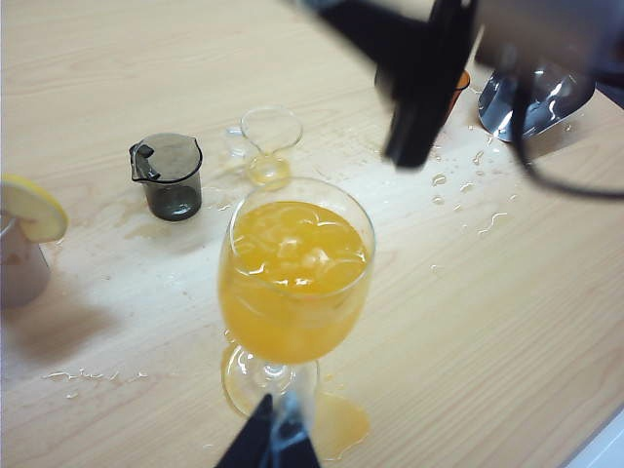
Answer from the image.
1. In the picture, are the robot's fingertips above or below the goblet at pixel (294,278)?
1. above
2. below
2
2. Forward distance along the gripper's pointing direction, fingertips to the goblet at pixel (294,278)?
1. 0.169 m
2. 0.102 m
2
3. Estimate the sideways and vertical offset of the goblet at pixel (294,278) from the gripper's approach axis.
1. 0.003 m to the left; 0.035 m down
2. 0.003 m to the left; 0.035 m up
1
